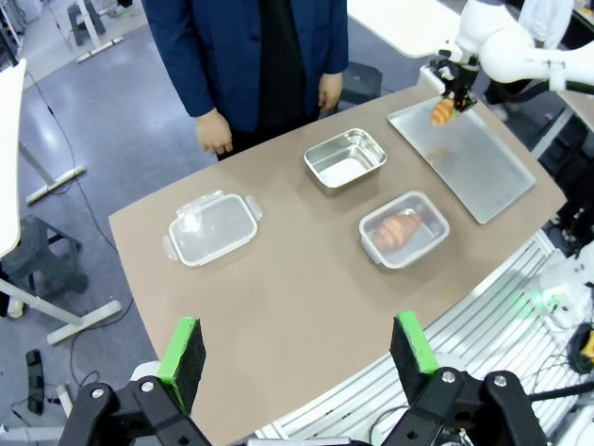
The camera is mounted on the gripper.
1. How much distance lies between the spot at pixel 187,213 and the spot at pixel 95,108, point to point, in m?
2.04m.
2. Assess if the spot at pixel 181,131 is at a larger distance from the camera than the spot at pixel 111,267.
Yes.
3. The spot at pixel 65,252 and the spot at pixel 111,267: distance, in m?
0.34m.
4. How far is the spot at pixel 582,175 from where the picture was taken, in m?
1.67m.
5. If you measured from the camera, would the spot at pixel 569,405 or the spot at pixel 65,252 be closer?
The spot at pixel 569,405.
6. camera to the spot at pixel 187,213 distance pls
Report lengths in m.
0.77m.
